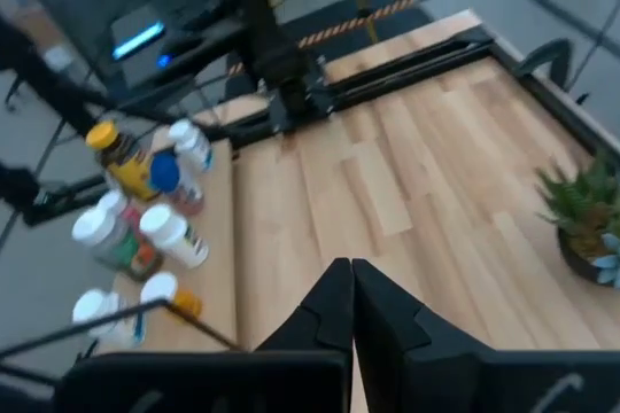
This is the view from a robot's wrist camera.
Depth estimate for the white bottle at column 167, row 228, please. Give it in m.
0.471 m
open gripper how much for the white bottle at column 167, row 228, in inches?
1.8 in
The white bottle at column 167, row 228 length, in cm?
10.4 cm
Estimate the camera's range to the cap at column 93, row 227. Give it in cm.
46.9 cm
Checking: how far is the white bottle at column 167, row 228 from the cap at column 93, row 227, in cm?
9.3 cm
